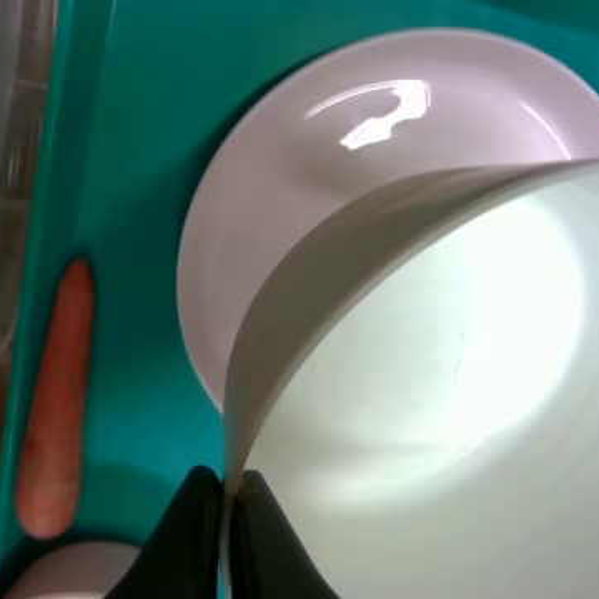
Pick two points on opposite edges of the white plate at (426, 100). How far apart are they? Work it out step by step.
True span ~ 16.0 cm
Edge pixels: (179, 288), (551, 58)
Span in the image = sqrt((551 - 179)**2 + (288 - 58)**2) = 437 px
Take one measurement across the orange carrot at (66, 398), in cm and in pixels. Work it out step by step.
True span ~ 2.2 cm
Edge pixels: (33, 395), (84, 401)
Span in the image = sqrt((84 - 33)**2 + (401 - 395)**2) = 51 px
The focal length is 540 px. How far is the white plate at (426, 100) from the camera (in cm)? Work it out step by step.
Depth = focal length * true span / span in the image = 540 * 16.0 / 437 = 19.8 cm
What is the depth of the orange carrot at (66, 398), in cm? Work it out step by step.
Depth = focal length * true span / span in the image = 540 * 2.2 / 51 = 23.3 cm
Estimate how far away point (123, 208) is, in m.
0.223
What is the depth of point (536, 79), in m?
0.196
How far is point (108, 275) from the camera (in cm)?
23.2
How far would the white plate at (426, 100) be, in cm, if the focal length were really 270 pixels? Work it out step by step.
Depth = focal length * true span / span in the image = 270 * 16.0 / 437 = 9.9 cm
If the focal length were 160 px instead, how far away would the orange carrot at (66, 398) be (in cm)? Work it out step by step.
Depth = focal length * true span / span in the image = 160 * 2.2 / 51 = 6.9 cm
